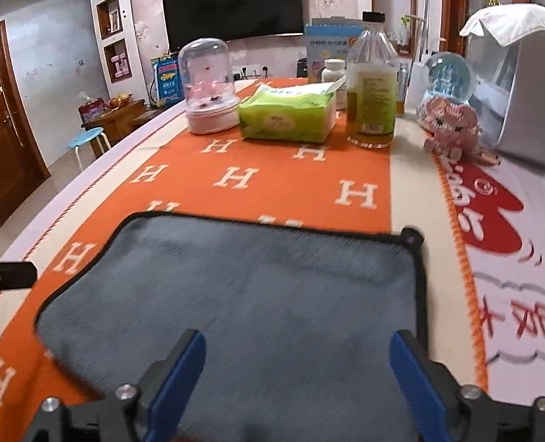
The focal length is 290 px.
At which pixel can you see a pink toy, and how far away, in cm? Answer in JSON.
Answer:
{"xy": [452, 122], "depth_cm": 34.7}

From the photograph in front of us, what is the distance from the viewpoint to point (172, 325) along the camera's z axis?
0.19 meters

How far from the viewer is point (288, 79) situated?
2.679 ft

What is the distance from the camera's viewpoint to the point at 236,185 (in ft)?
1.15

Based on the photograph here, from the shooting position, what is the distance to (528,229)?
0.24m

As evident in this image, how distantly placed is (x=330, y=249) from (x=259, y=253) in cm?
5.9

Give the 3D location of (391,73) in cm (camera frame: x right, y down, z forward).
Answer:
(15.2, -20.2, 32.8)

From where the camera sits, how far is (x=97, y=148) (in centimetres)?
229.7

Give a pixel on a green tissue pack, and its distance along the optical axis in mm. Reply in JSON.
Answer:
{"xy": [286, 112], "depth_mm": 401}

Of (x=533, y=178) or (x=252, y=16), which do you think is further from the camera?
(x=252, y=16)

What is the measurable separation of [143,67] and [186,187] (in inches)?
99.89

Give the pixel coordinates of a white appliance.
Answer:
(537,82)

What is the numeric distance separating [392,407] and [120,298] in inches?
8.51

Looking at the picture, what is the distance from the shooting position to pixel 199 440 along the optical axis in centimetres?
12.2

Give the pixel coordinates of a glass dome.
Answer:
(208, 86)

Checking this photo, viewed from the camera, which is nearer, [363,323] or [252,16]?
[363,323]

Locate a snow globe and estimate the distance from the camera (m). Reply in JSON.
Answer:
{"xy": [447, 76], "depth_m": 0.389}

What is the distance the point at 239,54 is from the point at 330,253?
2239 mm

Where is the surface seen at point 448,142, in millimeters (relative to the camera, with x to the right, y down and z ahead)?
(259, -127, 365)

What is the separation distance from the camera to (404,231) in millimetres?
250

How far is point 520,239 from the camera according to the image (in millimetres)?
233

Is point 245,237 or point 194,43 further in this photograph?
point 194,43
